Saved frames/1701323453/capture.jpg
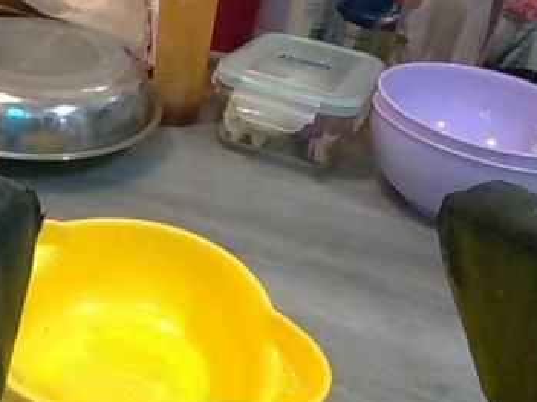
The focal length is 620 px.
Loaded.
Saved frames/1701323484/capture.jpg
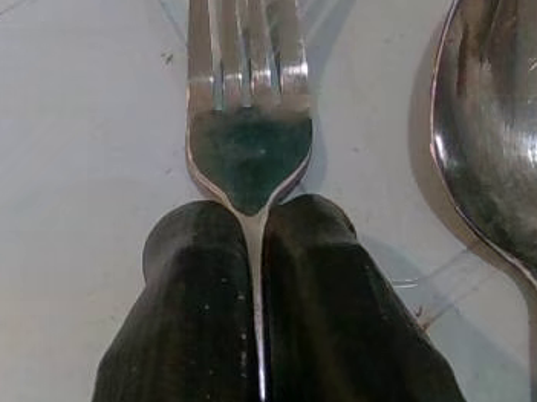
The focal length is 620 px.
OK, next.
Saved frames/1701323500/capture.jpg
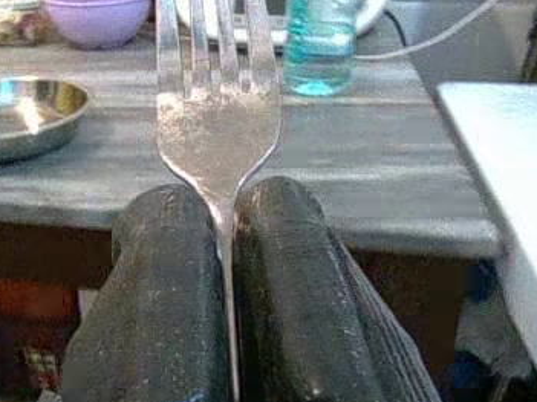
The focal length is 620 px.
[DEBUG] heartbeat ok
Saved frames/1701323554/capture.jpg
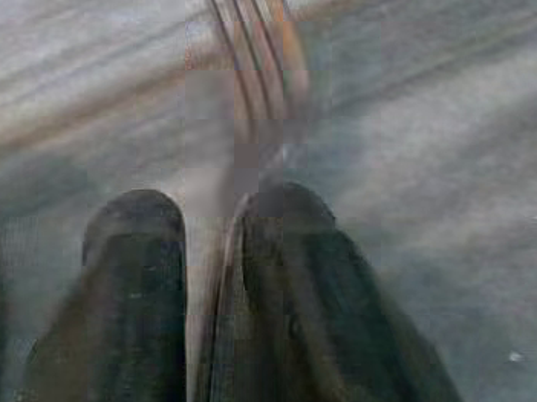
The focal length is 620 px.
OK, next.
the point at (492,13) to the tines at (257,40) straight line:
2.0 inches.
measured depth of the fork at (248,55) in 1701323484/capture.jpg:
4.8 inches.
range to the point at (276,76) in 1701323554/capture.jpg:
5.4 inches.
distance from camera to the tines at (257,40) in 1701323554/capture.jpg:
5.8 inches.
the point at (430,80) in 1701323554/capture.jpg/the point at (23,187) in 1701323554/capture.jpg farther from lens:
The point at (23,187) in 1701323554/capture.jpg.
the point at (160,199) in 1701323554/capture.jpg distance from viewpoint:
4.0 inches.
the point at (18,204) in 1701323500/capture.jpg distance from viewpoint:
16.1 inches.
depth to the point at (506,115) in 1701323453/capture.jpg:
18.3 inches.
